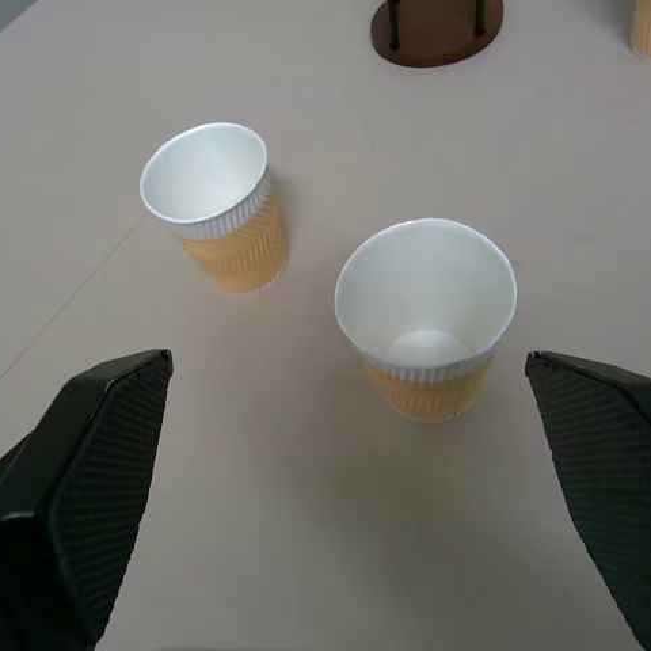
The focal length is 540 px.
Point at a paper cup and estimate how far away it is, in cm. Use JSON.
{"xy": [205, 182], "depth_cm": 31.6}
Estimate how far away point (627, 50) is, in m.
0.36
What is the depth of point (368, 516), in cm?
25.2
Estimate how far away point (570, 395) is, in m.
0.09
